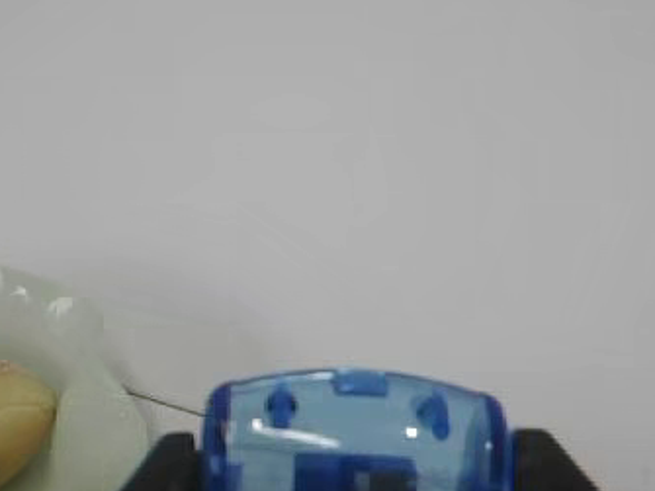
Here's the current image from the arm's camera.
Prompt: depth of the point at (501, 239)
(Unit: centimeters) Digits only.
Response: 44.5

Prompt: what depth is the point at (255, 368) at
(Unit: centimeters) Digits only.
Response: 40.2

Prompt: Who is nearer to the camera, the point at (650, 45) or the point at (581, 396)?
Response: point at (581, 396)

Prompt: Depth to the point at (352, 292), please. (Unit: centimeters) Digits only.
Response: 42.9

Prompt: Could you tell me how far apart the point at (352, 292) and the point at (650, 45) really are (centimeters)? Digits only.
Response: 25.4

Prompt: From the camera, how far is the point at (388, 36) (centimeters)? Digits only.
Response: 59.1

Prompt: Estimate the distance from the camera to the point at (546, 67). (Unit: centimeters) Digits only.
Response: 54.7

